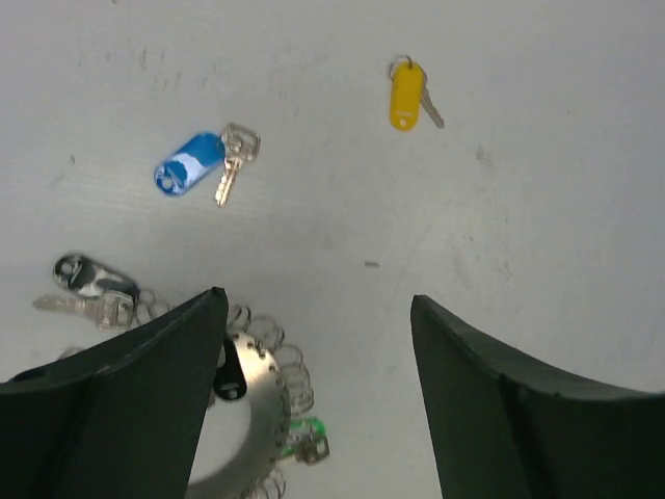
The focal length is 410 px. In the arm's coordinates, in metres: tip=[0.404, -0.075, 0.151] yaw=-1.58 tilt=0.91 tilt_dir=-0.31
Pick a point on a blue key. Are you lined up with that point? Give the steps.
Blue key: pixel (202, 155)
Going straight down, the gripper lands at: (254, 273)
Gap right in the image ≈ -0.034 m
Gap up in the image ≈ 0.076 m
Image right, in the arm's axes = (cos(yaw), sin(yaw)) = (cos(-1.58), sin(-1.58)) = (-0.009, -1.000)
Image up, in the arm's axes = (-sin(yaw), cos(yaw)) = (1.000, -0.009)
Move = gap right × image right + gap up × image up = -0.034 × (-0.009, -1.000) + 0.076 × (1.000, -0.009) = (0.076, 0.033) m
New position = tip + move = (0.404, -0.075) + (0.076, 0.033) = (0.480, -0.042) m
Length of the move = √(0.076² + 0.033²) = 0.083 m
Lined up (within 0.02 m)? 0.083 ≥ 0.02, so no
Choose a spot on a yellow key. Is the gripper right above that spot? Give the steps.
Yellow key: pixel (407, 75)
Going straight down, the gripper lands at: (254, 273)
Gap right in the image ≈ 0.110 m
Gap up in the image ≈ 0.144 m
Image right, in the arm's axes = (cos(yaw), sin(yaw)) = (cos(-1.58), sin(-1.58)) = (-0.009, -1.000)
Image up, in the arm's axes = (-sin(yaw), cos(yaw)) = (1.000, -0.009)
Move = gap right × image right + gap up × image up = 0.110 × (-0.009, -1.000) + 0.144 × (1.000, -0.009) = (0.143, -0.111) m
New position = tip + move = (0.404, -0.075) + (0.143, -0.111) = (0.547, -0.186) m
Length of the move = √(0.143² + (-0.111)²) = 0.181 m
Lined up (within 0.02 m)? 0.181 ≥ 0.02, so no
